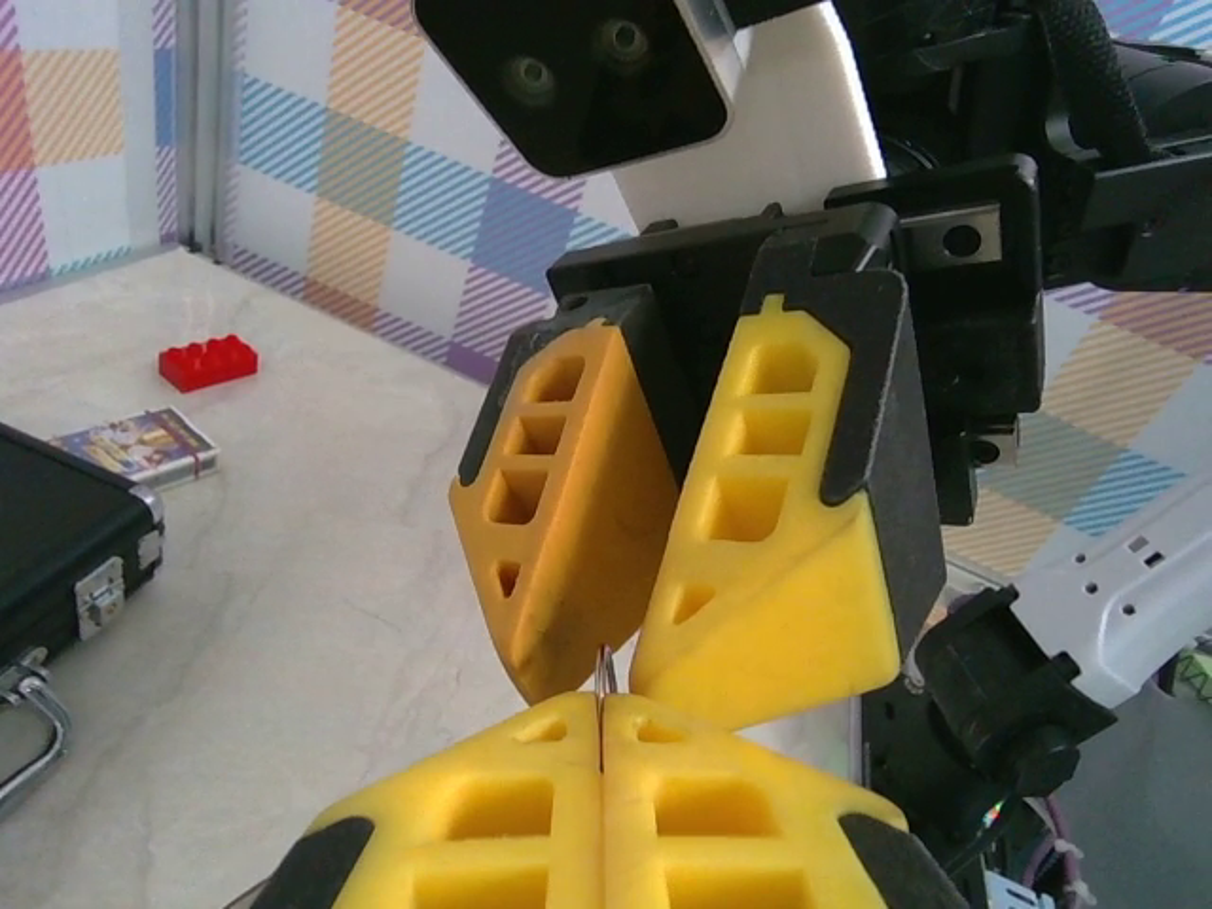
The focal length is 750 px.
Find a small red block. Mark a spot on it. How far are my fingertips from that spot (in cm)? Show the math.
Where the fingertips would meet: pixel (601, 738), depth ~ 9.3 cm
Small red block: pixel (209, 360), depth ~ 56.9 cm
Ahead = object depth - fingertip depth = 56.9 - 9.3 = 47.6 cm
Right of the fingertips ~ -29.8 cm
Down from the fingertips ~ -10.9 cm
Total distance = sqrt(ahead**2 + right**2 + down**2) = sqrt(47.6**2 + (-29.8)**2 + (-10.9)**2) = 57.2 cm
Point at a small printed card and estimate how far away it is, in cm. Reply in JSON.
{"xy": [137, 444], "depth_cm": 47.4}
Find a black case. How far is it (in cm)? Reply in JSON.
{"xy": [57, 550], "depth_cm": 34.2}
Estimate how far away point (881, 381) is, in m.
0.10
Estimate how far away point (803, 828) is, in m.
0.06
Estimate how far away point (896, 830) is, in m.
0.06
